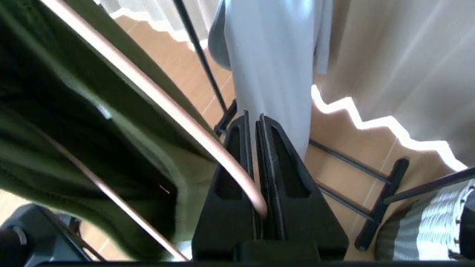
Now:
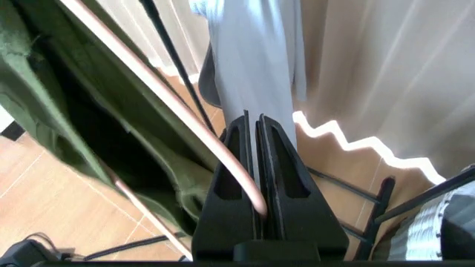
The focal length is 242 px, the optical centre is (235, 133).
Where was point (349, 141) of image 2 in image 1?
[363, 119]
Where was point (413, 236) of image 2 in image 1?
[427, 219]
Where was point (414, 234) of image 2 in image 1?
[429, 218]
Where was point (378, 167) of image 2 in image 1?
[393, 147]
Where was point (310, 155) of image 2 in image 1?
[322, 132]
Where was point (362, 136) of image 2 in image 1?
[378, 116]
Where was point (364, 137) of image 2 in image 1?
[380, 116]
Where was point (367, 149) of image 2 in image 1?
[382, 128]
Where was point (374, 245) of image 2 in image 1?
[380, 224]
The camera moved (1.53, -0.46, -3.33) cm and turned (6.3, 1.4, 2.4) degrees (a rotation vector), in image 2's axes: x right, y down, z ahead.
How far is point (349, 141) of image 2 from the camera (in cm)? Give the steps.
Same point in image 1: (363, 119)
Lens distortion: small
Without the rotation = (363, 119) rotated by (-6.3, -1.4, -2.4) degrees = (355, 140)
Disparity in x = 355 - 349 = 6 px, too small to triangulate
Depth by eye ≈ 110.7 cm
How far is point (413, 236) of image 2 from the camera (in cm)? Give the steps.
Same point in image 1: (427, 219)
Lens distortion: small
Without the rotation = (427, 219) rotated by (-6.3, -1.4, -2.4) degrees = (430, 240)
Disparity in x = 430 - 413 = 17 px
Pixels from centre = 430 - 235 = 195 px
Depth = (focal length · move right - pixels from centre · move ahead) / disparity = (242 · 1.53 - 195 · (-3.33)) / 17 = (370.26 - (-649.35)) / 17 = 1019.61 / 17 = 60.0 cm
